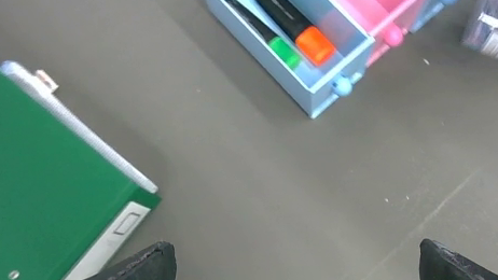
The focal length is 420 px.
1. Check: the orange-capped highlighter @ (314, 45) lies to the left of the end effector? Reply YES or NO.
NO
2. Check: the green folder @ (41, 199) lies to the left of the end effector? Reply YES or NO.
YES
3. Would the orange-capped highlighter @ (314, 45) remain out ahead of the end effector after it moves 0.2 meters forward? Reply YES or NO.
YES
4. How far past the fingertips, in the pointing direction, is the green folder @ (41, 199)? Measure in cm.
13.8 centimeters in the pointing direction.
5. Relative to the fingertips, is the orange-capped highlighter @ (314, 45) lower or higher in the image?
The orange-capped highlighter @ (314, 45) is higher in the image.
